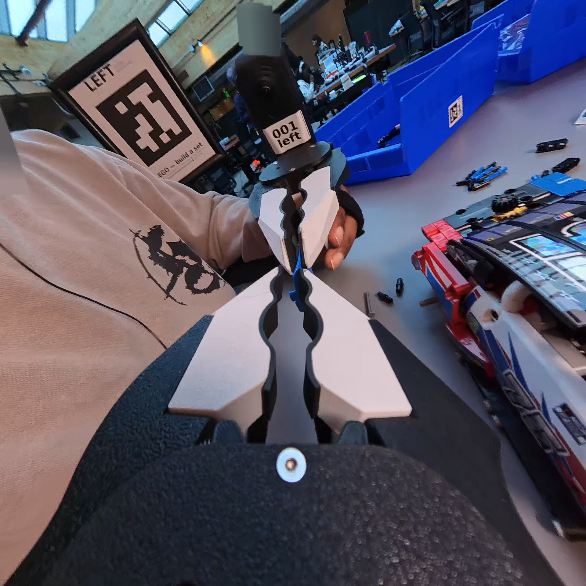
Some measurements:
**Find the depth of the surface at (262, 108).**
around 8.3 in

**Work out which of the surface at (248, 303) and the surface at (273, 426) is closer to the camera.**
the surface at (248, 303)

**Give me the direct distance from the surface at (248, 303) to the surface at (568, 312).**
around 4.6 in

